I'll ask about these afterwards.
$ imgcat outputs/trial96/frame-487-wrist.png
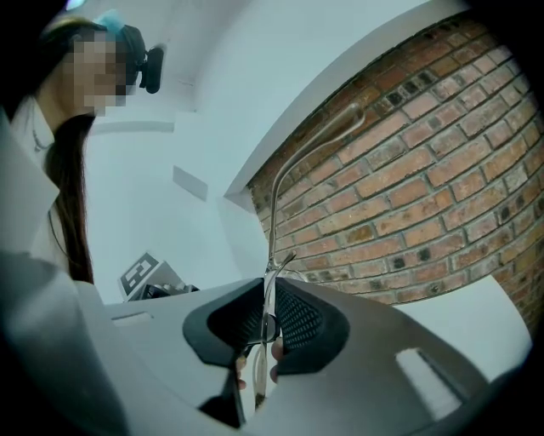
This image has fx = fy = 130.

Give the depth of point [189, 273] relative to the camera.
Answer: 489 mm
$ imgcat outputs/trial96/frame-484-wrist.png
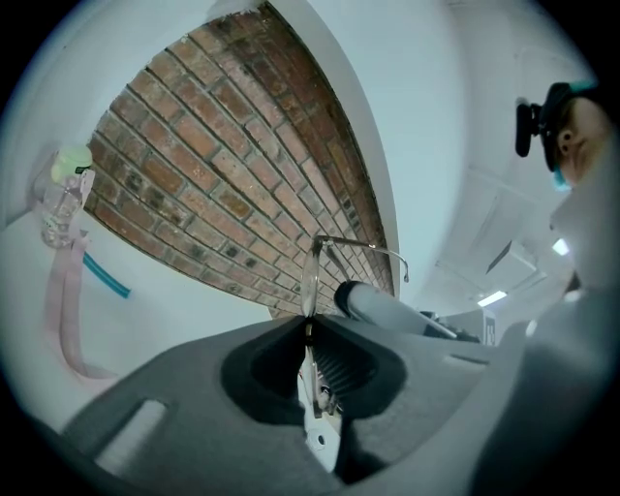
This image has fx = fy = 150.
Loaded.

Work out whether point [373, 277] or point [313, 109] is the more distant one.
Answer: point [373, 277]
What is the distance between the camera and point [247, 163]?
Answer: 325 mm
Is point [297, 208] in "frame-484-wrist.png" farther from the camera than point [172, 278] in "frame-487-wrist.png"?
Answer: yes
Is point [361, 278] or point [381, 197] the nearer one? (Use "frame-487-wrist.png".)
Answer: point [381, 197]
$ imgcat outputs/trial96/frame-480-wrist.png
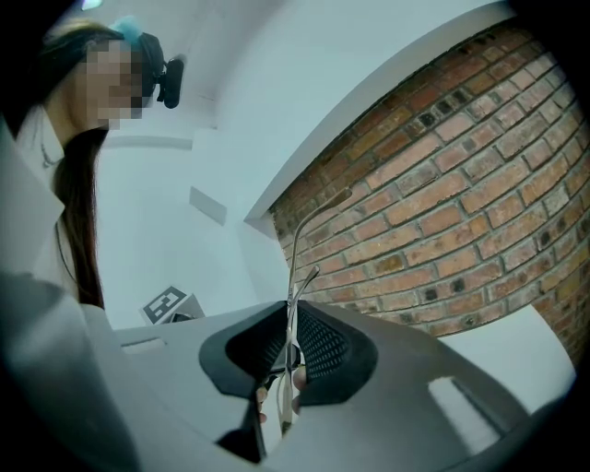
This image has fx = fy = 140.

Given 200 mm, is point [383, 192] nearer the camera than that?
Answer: no
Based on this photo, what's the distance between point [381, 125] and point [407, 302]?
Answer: 519 mm
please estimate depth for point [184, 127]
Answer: 730 mm
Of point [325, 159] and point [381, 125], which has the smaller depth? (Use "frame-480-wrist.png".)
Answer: point [381, 125]
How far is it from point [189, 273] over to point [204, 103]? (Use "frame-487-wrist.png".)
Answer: 1088 mm
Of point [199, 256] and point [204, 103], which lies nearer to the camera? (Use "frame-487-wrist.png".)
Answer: point [199, 256]
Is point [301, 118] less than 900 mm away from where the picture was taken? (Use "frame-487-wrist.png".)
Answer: yes
